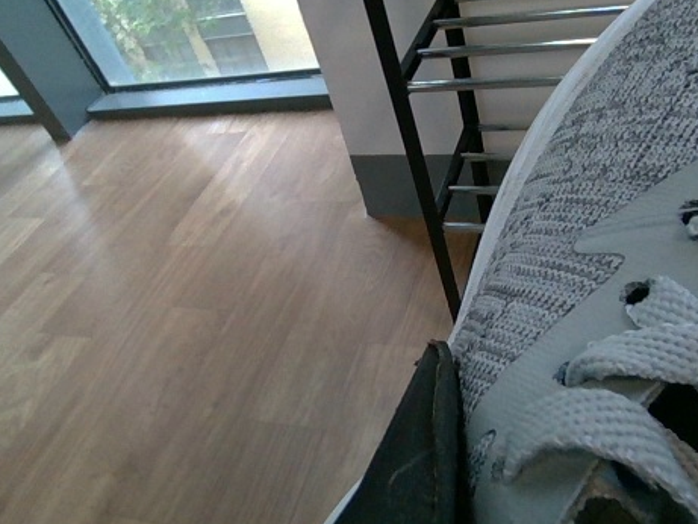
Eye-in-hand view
Q1. Pixel x=214, y=329 closer than pixel x=582, y=240?
A1. No.

Q2. In terms of distance to the camera, which is greater: pixel x=391, y=315 or pixel x=117, y=318? Reply in plain English.
A2. As for pixel x=391, y=315 and pixel x=117, y=318, the farther away is pixel x=117, y=318.

Q3. What is the distance between the camera and pixel x=262, y=329? Reply in plain English.
A3. The depth of pixel x=262, y=329 is 85.1 centimetres.

Q4. What depth would a depth sensor at the camera report for pixel x=185, y=403? Reply in plain English.
A4. From where the picture was taken, pixel x=185, y=403 is about 79.7 centimetres away.

Q5. Find the depth of pixel x=601, y=206. Reply in plain English.
A5. Looking through the camera, pixel x=601, y=206 is about 8.9 centimetres away.

Q6. Find the distance between pixel x=185, y=403 and pixel x=214, y=329. Reply in plain English.
A6. A string stretched from pixel x=185, y=403 to pixel x=214, y=329 would measure 12.2 centimetres.

